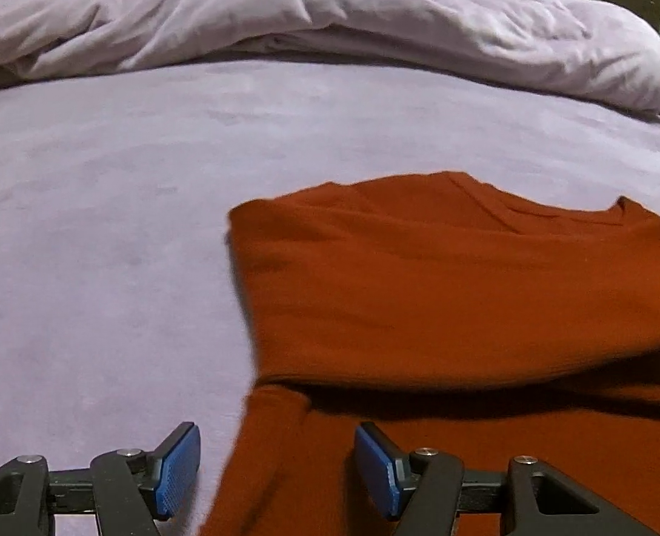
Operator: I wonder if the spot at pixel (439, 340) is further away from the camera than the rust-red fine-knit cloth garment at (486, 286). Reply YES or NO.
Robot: NO
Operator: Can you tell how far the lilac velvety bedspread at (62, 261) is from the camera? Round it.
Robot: roughly 26 cm
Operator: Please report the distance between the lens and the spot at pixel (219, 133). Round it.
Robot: roughly 43 cm
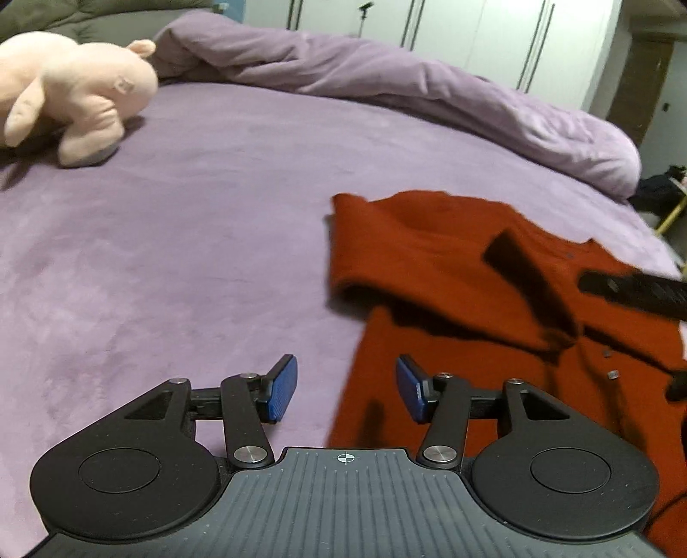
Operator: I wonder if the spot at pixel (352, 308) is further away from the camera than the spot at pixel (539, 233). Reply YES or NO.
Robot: NO
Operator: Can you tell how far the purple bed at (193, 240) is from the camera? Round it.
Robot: roughly 26 cm
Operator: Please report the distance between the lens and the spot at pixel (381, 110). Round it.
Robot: roughly 71 cm
